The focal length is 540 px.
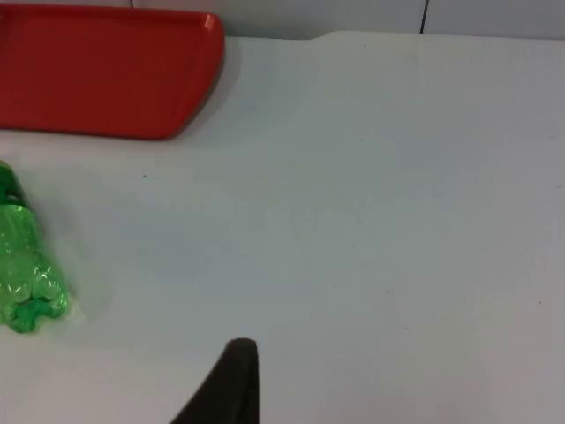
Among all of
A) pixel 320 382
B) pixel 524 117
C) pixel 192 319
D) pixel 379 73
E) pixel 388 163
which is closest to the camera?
pixel 320 382

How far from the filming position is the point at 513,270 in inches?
18.68

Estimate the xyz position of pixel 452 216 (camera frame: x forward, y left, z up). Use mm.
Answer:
(517, -164, 10)

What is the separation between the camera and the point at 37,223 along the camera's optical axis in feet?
1.717

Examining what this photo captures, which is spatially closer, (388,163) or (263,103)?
(388,163)

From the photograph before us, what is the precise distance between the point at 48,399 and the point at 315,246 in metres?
0.251

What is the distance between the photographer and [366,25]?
72.9cm

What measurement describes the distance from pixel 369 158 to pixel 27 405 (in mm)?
388

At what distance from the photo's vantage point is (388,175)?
21.89 inches

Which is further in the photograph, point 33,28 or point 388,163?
point 33,28

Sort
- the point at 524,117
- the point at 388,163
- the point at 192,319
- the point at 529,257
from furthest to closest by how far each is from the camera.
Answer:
the point at 524,117, the point at 388,163, the point at 529,257, the point at 192,319

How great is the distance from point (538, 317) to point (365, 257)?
0.148 meters

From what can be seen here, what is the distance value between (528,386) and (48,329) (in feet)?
1.247

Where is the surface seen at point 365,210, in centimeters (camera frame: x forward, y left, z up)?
(52.4, -8.2, 1.6)

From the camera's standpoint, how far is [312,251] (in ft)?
1.621

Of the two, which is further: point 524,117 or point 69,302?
point 524,117

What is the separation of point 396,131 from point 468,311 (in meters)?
0.235

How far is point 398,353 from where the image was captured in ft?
1.398

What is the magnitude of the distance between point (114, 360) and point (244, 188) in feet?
0.690

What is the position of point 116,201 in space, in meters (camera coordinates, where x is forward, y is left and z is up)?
(0.539, 0.165, 0.026)

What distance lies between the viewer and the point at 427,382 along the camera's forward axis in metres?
0.410

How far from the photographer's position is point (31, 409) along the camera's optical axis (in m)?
0.404

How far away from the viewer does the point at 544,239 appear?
0.496 meters
